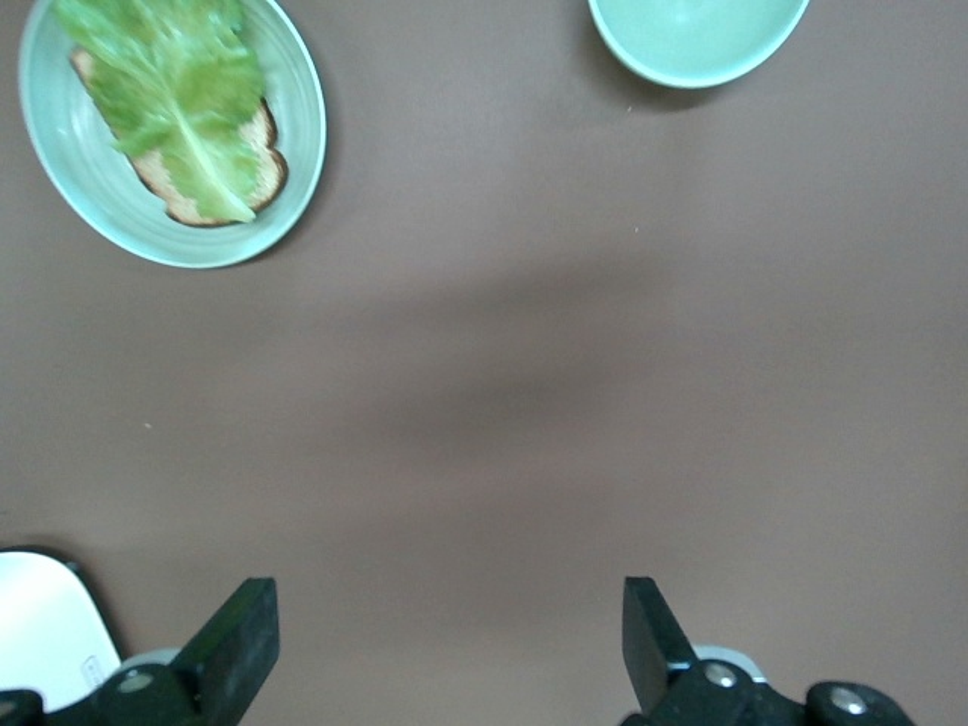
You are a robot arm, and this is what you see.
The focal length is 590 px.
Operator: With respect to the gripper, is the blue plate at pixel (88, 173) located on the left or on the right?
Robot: My answer: left.
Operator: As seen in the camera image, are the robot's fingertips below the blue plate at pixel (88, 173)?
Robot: Yes.
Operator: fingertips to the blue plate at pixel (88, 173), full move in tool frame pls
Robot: It's 27.2 cm to the left, 17.8 cm up and 26.1 cm forward.
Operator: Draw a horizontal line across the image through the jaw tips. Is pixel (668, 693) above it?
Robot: No.
